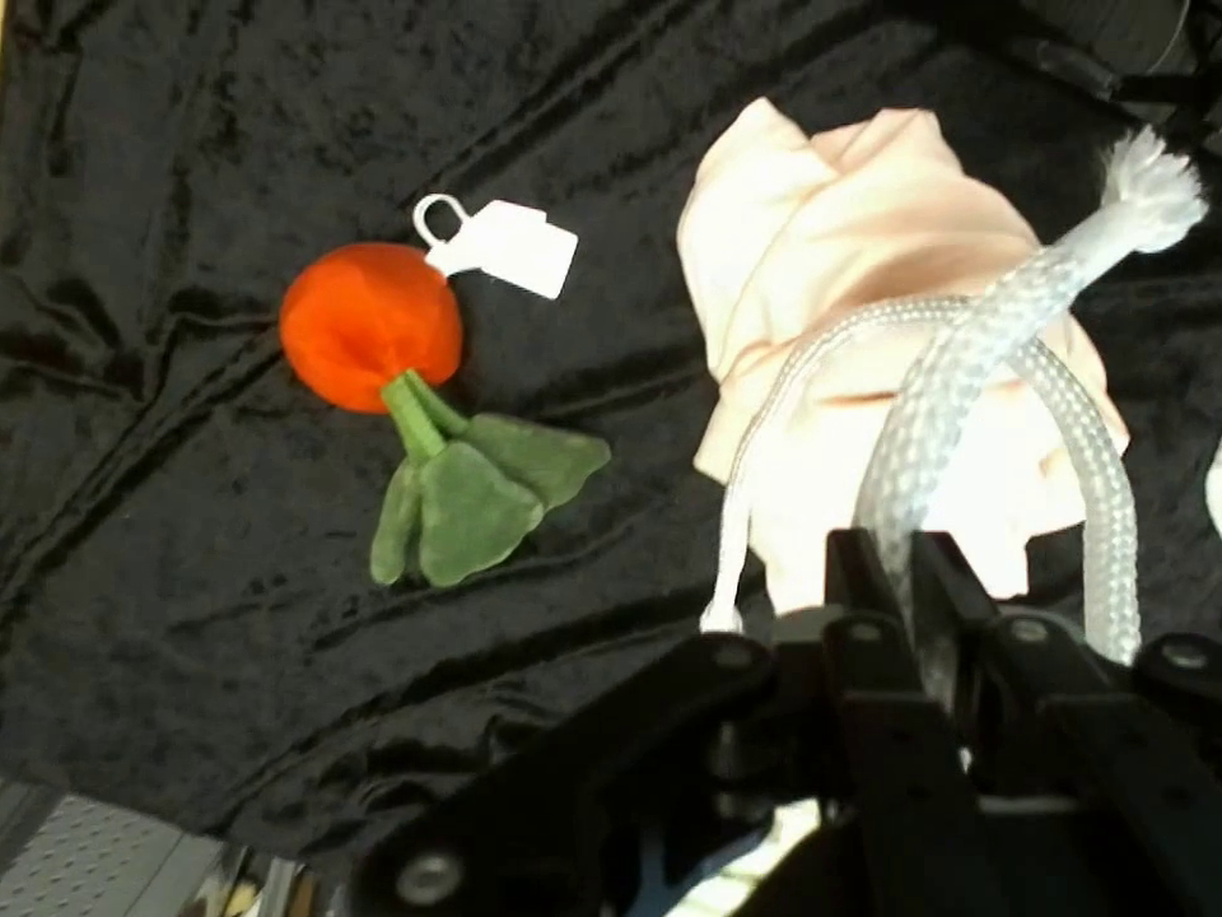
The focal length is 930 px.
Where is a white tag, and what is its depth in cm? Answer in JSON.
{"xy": [523, 246], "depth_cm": 46.1}
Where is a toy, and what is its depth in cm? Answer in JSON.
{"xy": [415, 418], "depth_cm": 42.1}
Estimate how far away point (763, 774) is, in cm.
12.1
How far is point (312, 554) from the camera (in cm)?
52.5
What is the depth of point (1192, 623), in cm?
53.4
